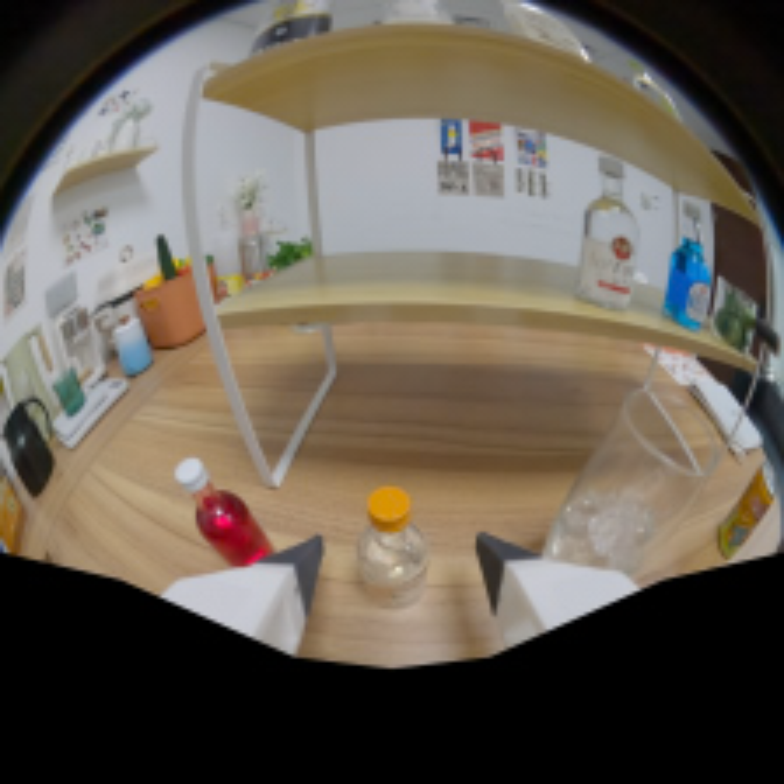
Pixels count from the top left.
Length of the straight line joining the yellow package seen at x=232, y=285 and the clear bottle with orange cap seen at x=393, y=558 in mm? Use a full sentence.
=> Taking depth into account, the yellow package seen at x=232, y=285 and the clear bottle with orange cap seen at x=393, y=558 are 655 mm apart.
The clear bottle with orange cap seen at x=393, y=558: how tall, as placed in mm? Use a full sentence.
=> As it sits, the clear bottle with orange cap seen at x=393, y=558 is 98 mm tall.
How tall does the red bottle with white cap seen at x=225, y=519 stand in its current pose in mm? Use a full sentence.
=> The red bottle with white cap seen at x=225, y=519 rises 98 mm from the tabletop.
